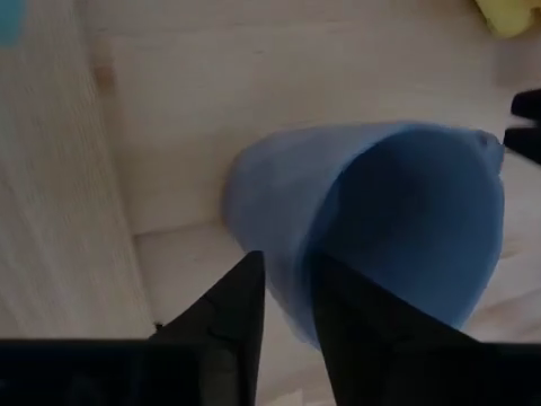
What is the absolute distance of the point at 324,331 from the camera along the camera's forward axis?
0.090m

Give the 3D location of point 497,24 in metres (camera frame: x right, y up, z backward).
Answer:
(0.141, 0.111, -0.232)

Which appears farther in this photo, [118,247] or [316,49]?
[316,49]

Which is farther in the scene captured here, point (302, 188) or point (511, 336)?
point (511, 336)

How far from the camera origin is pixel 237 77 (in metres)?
0.186

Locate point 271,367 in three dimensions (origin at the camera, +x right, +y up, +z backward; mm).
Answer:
(0, -112, -247)

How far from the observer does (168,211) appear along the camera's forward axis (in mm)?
190

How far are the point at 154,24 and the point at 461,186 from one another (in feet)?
0.489

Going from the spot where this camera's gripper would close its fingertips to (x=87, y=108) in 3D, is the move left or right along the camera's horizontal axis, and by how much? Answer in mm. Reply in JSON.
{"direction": "left", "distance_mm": 70}

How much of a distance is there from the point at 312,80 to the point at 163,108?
0.083m

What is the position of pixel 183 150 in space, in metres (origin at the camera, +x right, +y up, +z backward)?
(-0.045, 0.027, -0.185)

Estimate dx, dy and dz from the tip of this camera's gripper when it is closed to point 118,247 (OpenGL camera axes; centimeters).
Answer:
(-6.6, 0.2, -3.3)

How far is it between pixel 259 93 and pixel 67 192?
0.107 metres

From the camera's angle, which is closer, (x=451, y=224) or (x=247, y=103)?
(x=451, y=224)

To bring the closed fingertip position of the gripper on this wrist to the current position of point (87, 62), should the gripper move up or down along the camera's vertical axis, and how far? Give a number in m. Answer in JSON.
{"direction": "up", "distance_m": 0.069}

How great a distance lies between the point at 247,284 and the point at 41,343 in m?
0.048

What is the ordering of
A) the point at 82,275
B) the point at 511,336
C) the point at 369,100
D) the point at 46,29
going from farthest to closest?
the point at 511,336 > the point at 369,100 > the point at 82,275 > the point at 46,29

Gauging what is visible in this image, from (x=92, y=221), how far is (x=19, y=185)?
2.7cm

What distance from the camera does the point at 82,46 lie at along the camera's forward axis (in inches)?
4.75

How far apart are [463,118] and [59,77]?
24.4 centimetres

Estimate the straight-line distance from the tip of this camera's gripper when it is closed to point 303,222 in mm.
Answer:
15

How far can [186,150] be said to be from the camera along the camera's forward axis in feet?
0.609

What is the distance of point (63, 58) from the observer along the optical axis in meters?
0.119

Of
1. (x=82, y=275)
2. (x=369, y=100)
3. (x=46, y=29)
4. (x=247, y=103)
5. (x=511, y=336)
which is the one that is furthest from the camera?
(x=511, y=336)

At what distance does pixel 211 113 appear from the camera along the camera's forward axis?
0.186 metres

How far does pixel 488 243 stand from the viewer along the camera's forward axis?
142 millimetres

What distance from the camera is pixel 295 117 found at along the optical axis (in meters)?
0.205
